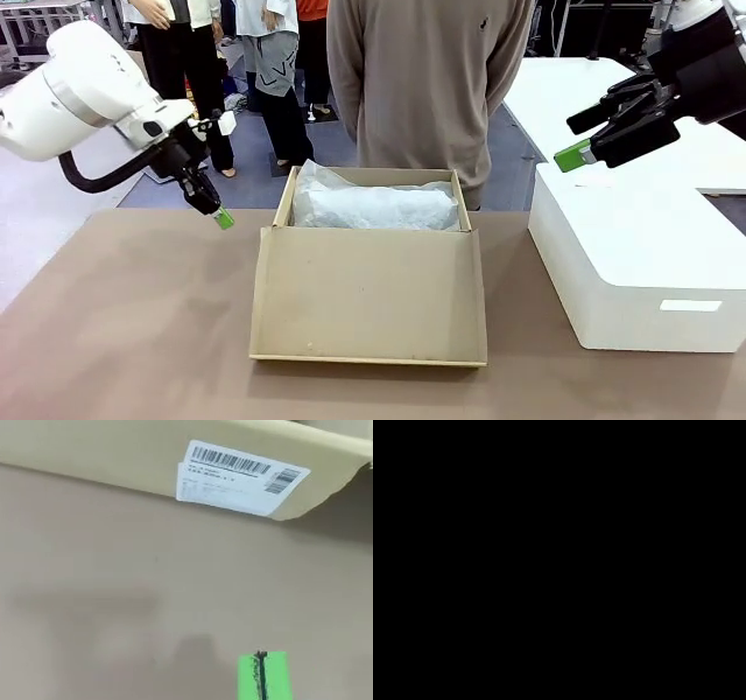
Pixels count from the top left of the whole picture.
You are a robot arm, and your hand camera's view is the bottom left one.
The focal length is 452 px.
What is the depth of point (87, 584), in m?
0.243
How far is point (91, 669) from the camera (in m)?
0.235
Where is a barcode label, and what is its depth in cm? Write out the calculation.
Pixel: (243, 472)
Edge pixels: (178, 468), (291, 496)
Span in pixels = √((291 − 178)² + (496 − 468)²) = 116 px
Real span ≈ 5.3 cm
Distance from the camera = focal length × real span ÷ span in pixels = 452 × 5.3 ÷ 116 = 20.7 cm
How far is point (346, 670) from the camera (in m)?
0.265
